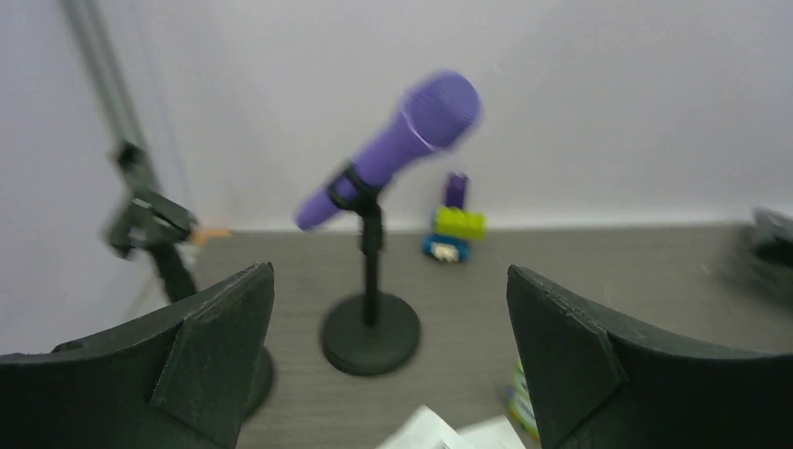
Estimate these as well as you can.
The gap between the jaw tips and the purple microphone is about 0.134 m.
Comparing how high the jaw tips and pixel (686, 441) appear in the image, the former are higher.
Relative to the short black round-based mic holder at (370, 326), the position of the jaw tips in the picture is higher.
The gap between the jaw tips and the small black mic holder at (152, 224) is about 0.192 m.
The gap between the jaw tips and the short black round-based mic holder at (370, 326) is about 0.301 m.
